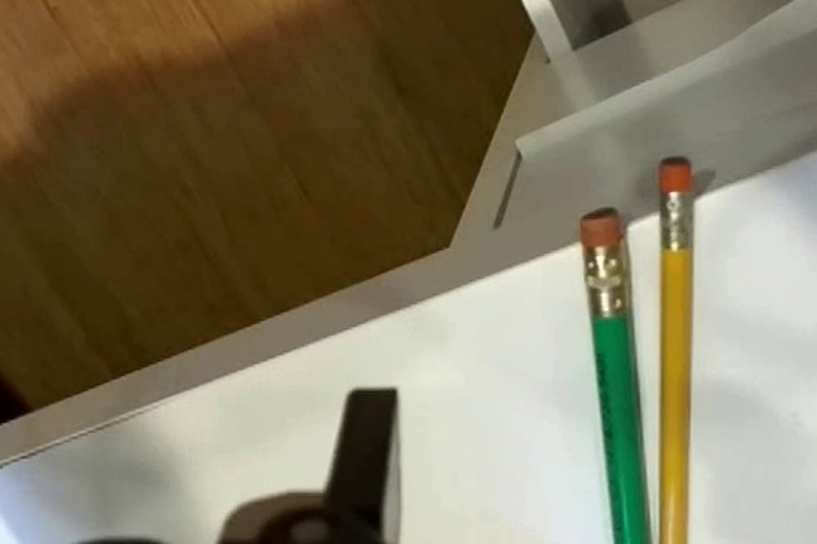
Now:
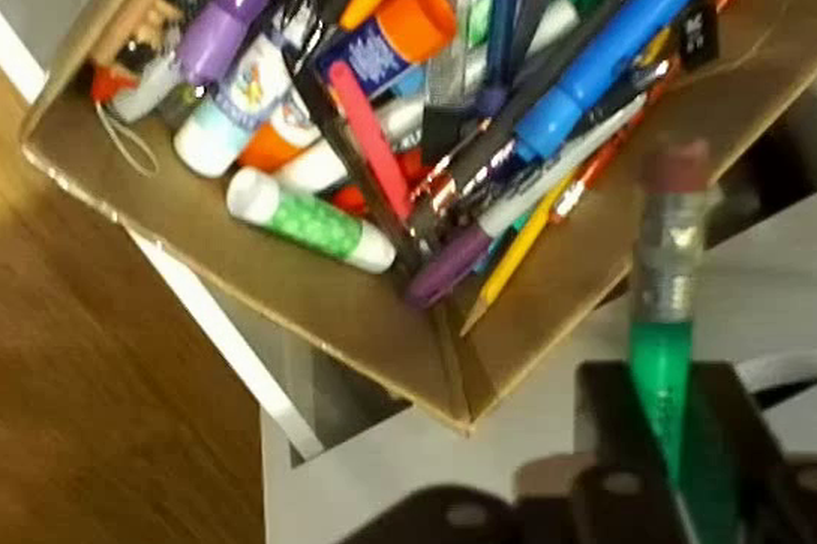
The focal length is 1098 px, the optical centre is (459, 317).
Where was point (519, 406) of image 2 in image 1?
out of view
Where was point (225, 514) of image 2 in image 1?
hidden
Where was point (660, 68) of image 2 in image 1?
out of view
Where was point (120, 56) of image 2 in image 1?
out of view
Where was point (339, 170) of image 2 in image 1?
out of view
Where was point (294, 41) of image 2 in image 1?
out of view
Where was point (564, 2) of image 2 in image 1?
out of view
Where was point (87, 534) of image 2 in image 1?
hidden
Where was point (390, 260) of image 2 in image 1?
out of view
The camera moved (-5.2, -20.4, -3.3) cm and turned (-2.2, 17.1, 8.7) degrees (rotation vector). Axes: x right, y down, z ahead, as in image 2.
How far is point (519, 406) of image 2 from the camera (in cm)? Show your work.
Same point in image 1: out of view, so can't triangulate
Depth ≈ 48.7 cm
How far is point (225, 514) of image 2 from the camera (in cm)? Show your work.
Same point in image 1: hidden, so can't triangulate
Depth ≈ 114.5 cm
